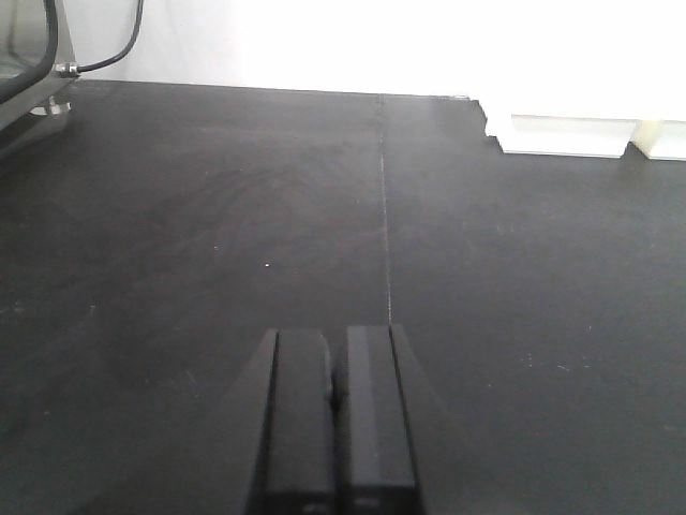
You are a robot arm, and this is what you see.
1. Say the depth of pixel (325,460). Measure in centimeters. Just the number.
7.6
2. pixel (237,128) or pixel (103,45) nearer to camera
pixel (237,128)
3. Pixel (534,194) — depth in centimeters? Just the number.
52.0
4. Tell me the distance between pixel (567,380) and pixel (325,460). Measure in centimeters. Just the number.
28.6
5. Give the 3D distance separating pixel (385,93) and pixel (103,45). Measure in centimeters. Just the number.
41.6
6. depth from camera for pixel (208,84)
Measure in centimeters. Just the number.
79.6
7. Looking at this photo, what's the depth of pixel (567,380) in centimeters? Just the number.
31.9
